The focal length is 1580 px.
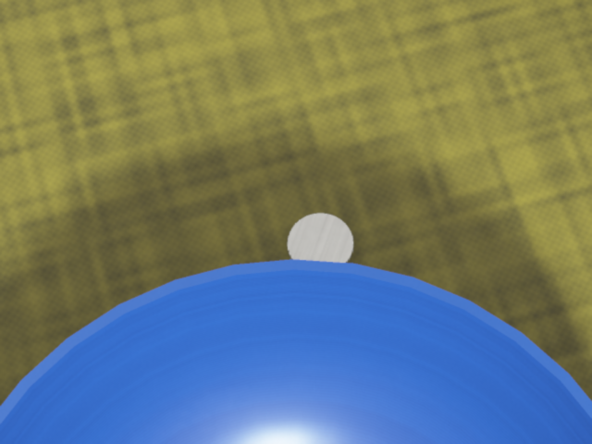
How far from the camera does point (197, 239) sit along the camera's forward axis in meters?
0.498

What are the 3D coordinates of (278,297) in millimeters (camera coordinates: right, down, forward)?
(-5, 21, 436)

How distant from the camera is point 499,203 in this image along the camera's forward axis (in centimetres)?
50.2

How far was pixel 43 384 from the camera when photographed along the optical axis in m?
0.417

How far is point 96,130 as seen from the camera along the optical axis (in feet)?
1.686

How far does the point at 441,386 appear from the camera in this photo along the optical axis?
444 millimetres

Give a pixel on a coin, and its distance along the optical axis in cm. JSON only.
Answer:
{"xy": [320, 239], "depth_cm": 49.5}

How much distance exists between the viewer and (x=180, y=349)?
0.441 meters

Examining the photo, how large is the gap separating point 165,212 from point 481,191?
0.101 meters

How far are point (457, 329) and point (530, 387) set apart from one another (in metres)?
0.025

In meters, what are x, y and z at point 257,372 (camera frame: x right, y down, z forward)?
(-0.011, 0.043, 0.452)

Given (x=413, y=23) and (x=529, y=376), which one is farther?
(x=413, y=23)

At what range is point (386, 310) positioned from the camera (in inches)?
17.13

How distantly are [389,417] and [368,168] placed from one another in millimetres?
91

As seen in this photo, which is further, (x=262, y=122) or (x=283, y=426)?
(x=262, y=122)

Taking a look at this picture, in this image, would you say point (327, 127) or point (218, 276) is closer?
point (218, 276)

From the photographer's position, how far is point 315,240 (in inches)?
19.49

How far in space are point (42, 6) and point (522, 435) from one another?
220 millimetres
